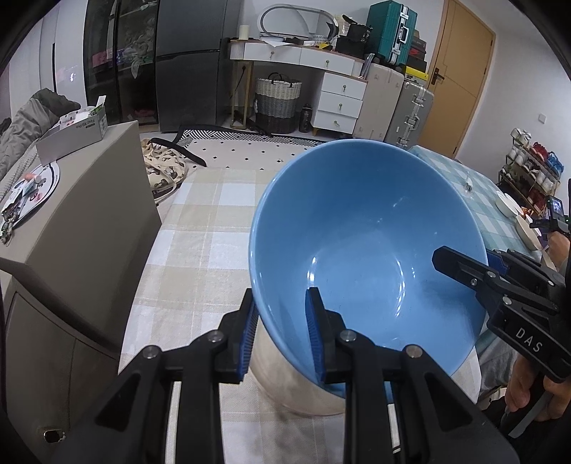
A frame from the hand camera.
Operator: The spot at pixel (x=409, y=140) is how far from the spot at pixel (x=202, y=76) (cm)? Return JSON.
Robot: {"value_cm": 172.1}
Operator: 200 cm: is the spot at pixel (x=216, y=162) farther than that from the camera? Return JSON.
Robot: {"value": false}
Operator: Which is further into the scene, the spot at pixel (x=449, y=168) or the spot at pixel (x=409, y=140)? Return JSON.
Robot: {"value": "spot at pixel (x=409, y=140)"}
Operator: what depth is the spot at pixel (x=107, y=145) at
In cm, please. Return JSON.
Robot: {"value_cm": 30.1}
Operator: depth of the spot at pixel (x=298, y=298)
In cm, please. Return JSON.
Robot: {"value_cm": 14.8}
